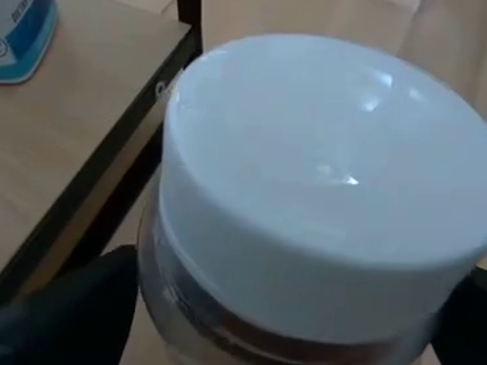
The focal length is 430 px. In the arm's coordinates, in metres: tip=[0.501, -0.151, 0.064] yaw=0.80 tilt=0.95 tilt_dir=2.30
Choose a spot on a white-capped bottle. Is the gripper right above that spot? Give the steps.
White-capped bottle: pixel (326, 204)
Going straight down, the gripper lands at: (282, 269)
Offset right in the image ≈ -0.004 m
Offset up in the image ≈ -0.013 m, after correcting for the viewing angle (in raw pixels, the point is above the landing spot)
Image right, in the arm's axes = (cos(yaw), sin(yaw)) = (cos(0.80), sin(0.80)) = (0.697, 0.717)
Image up, in the arm's axes = (-sin(yaw), cos(yaw)) = (-0.717, 0.697)
Move = offset right × image right + offset up × image up = -0.004 × (0.697, 0.717) + (-0.013) × (-0.717, 0.697) = (0.007, -0.012) m
Target = tip + move = (0.501, -0.151) + (0.007, -0.012) = (0.508, -0.163) m
Distance to move = √(0.007² + (-0.012)²) = 0.014 m
Lined up (within 0.02 m)? 0.014 < 0.02, so yes
